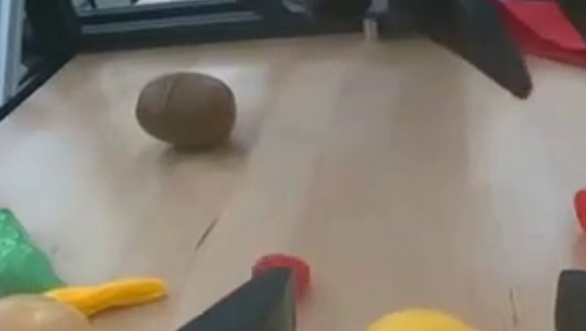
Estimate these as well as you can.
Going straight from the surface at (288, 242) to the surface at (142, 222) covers 10 cm.
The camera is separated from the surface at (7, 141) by 53 cm.
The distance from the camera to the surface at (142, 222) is 40 cm.
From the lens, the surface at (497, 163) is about 38 cm away.
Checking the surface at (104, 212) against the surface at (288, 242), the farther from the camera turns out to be the surface at (104, 212).
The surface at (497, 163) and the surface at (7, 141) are 37 cm apart.
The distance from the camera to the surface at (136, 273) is 36 cm.
